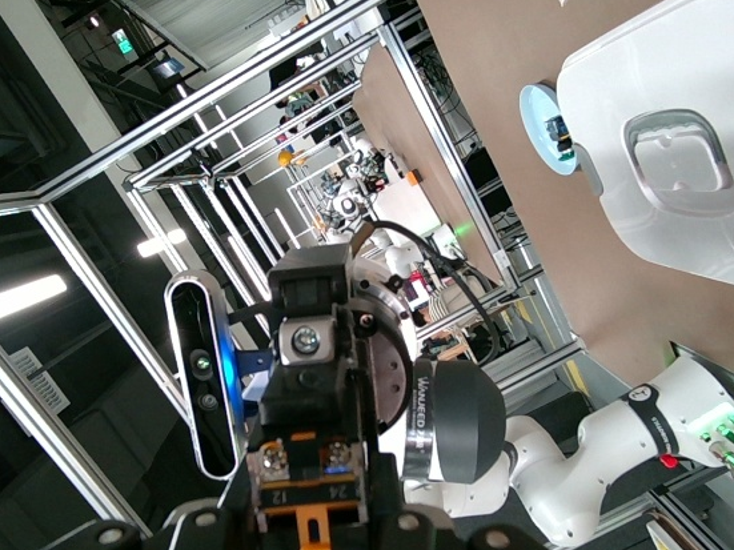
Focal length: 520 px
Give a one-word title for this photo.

Robotics

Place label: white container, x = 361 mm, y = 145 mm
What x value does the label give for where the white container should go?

361 mm

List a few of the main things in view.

Robot arm, camera, metal frames, brown tabletop, white container

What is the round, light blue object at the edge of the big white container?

A plate or shallow bowl

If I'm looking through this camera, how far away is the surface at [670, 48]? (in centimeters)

37.0cm.

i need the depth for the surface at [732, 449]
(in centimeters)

86.2cm.

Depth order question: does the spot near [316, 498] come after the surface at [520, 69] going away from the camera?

No.

